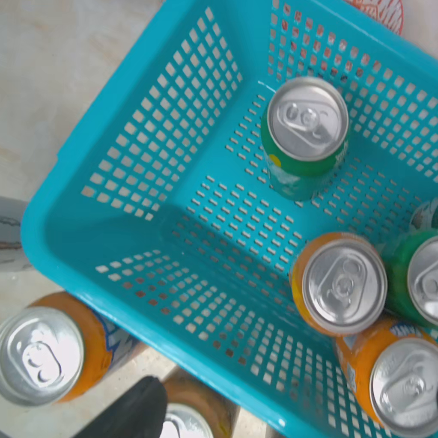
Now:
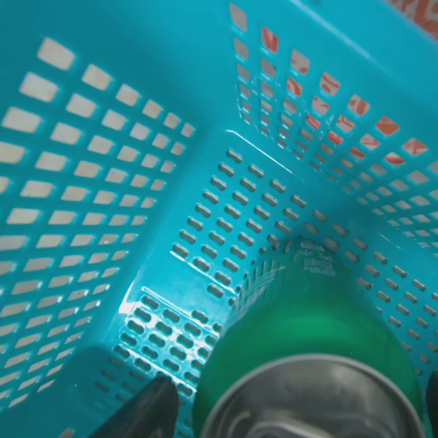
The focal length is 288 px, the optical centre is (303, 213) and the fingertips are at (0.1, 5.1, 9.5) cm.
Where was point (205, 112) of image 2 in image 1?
[249, 69]
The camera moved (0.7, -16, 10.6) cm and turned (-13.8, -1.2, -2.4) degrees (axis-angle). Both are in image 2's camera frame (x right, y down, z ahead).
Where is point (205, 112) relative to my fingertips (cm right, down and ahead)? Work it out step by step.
Same point in image 1: (249, 69)
Lens distortion: small, but non-square pixels can throw off triangulation
Depth by eye ≈ 14.9 cm
Right of the camera ≈ -5.1 cm
Down from the camera ≈ -4.9 cm
From the fingertips = (right, down, depth) − fingertips = (-5.1, -4.9, 14.9) − (0.1, 5.1, 9.5) = (-5.2, -10.0, 5.4) cm
Between the fingers? no
